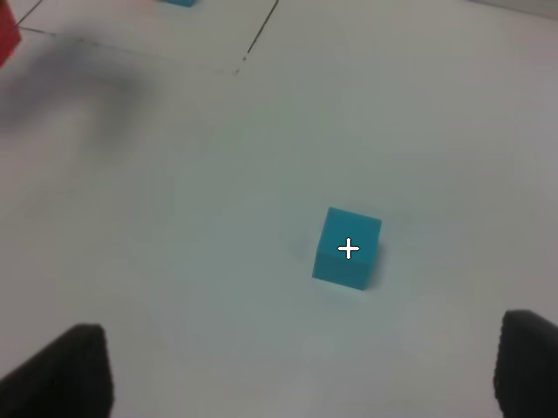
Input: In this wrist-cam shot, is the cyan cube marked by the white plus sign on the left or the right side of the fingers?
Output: The answer is right.
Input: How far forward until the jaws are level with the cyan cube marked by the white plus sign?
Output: I'd say 235 millimetres.
